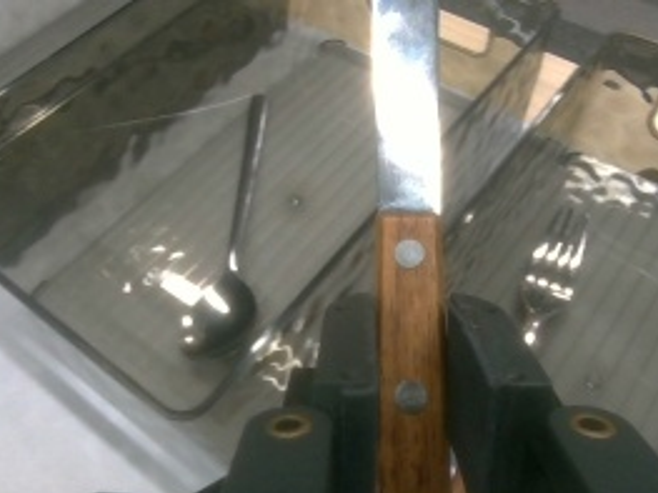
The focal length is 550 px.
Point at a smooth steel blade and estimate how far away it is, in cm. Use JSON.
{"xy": [404, 43], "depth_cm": 10.3}
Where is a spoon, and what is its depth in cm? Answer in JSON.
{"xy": [216, 319], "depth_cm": 25.9}
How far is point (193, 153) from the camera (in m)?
0.323
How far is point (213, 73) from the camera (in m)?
0.326
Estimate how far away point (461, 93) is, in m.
0.342
